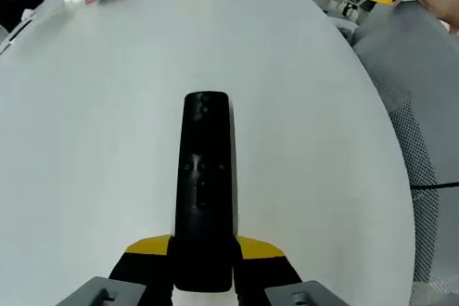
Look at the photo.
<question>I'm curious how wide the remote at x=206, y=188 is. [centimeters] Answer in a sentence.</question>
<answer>Width-wise, the remote at x=206, y=188 comes in at 3.4 cm.</answer>
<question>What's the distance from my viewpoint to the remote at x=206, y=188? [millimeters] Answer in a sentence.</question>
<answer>The depth of the remote at x=206, y=188 is 117 mm.</answer>
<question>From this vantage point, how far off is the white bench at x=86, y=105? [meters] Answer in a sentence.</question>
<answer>The z-distance from the camera to the white bench at x=86, y=105 is 0.179 m.</answer>
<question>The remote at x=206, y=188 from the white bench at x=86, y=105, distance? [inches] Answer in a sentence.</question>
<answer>The distance from the remote at x=206, y=188 to the white bench at x=86, y=105 is 6.2 in.</answer>
